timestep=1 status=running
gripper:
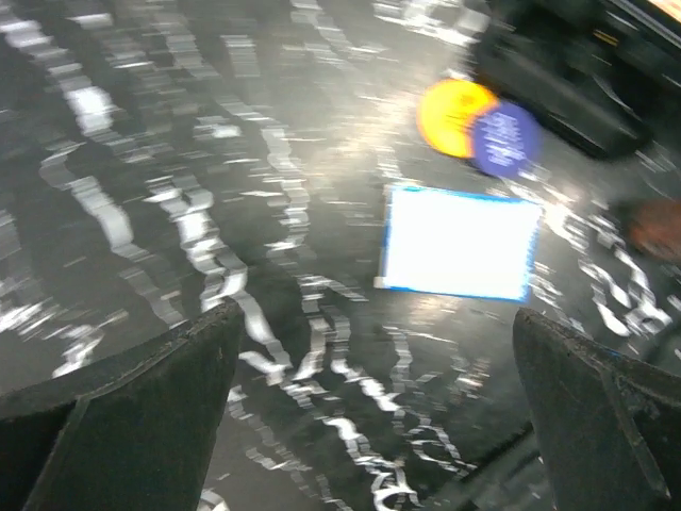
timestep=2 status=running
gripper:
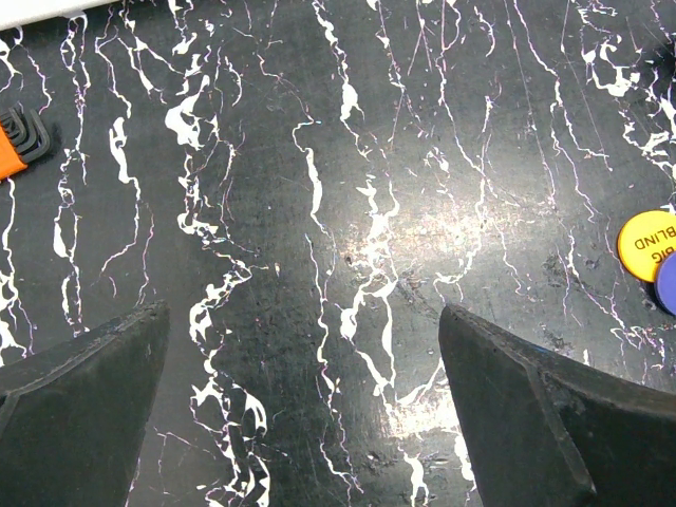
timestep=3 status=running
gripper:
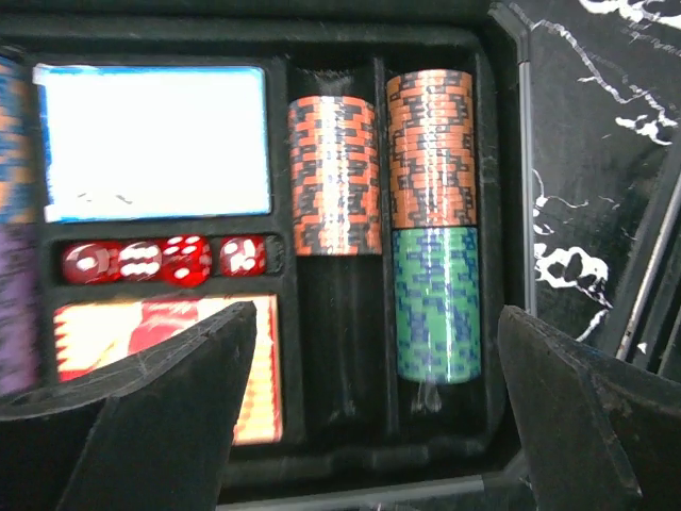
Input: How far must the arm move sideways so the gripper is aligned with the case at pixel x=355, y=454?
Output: 1.0 cm left
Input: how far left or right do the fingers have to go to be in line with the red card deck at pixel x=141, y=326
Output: 10.0 cm left
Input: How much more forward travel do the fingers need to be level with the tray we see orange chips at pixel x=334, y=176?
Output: 7.0 cm
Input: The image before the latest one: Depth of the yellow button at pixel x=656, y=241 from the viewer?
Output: 30.3 cm
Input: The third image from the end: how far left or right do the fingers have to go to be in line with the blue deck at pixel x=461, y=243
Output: 5.1 cm right
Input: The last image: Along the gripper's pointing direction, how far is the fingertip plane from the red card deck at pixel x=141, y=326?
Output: 2.1 cm
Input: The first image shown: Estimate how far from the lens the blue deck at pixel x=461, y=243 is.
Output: 28.6 cm
